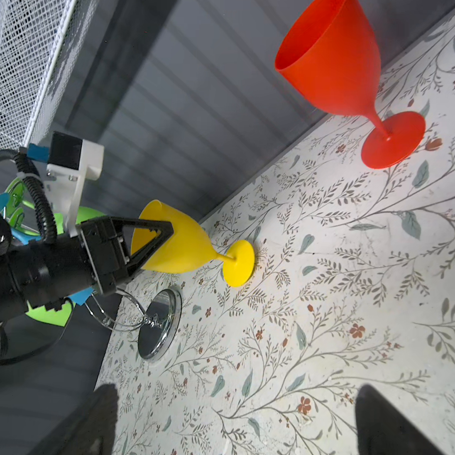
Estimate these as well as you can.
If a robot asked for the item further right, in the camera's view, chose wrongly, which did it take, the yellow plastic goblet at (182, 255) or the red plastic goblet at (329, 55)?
The yellow plastic goblet.

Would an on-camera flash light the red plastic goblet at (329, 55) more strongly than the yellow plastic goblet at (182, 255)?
Yes.

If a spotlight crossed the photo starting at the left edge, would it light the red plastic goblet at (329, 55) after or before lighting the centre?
After.

